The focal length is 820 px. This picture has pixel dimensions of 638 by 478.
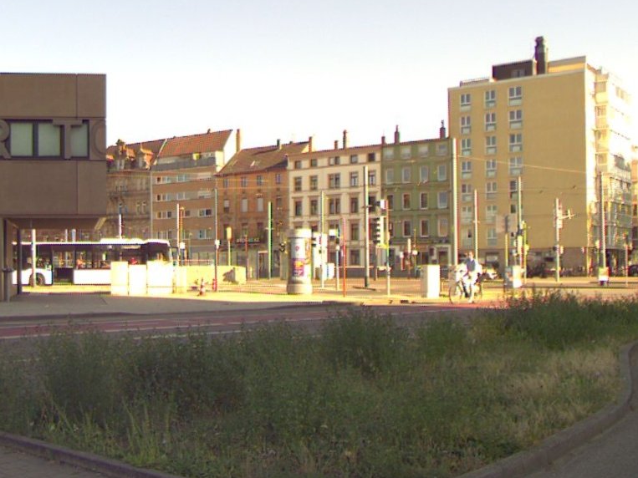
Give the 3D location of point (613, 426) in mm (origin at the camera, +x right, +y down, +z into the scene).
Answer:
(2489, 1580, 7925)

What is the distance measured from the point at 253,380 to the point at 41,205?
21.8 metres

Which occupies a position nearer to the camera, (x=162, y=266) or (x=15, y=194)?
(x=15, y=194)

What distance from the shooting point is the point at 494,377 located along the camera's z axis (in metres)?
9.83

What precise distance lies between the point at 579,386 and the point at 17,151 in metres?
22.1

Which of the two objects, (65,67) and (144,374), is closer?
(144,374)

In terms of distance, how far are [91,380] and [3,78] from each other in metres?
22.1

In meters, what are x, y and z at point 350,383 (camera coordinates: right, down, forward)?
(0.27, 1.34, 8.16)

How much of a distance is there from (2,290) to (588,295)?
62.4 feet

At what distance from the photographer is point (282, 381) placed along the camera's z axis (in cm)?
610

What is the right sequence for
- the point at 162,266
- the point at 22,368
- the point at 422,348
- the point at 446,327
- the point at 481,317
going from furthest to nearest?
the point at 162,266 → the point at 481,317 → the point at 446,327 → the point at 422,348 → the point at 22,368

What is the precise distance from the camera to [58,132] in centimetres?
2711

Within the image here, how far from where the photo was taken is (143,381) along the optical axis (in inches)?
300

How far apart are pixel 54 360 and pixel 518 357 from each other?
7.25 m

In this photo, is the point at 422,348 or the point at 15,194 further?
the point at 15,194

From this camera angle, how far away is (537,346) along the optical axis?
13666 millimetres

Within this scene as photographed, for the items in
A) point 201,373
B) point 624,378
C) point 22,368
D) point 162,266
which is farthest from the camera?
point 162,266

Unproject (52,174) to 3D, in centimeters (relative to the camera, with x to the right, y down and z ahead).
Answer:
(-895, -211, 2669)

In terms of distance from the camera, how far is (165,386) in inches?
286

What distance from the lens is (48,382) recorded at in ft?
21.8

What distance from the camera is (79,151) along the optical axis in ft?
89.4

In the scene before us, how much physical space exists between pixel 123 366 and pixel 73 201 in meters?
20.2

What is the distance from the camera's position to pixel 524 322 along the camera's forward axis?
582 inches
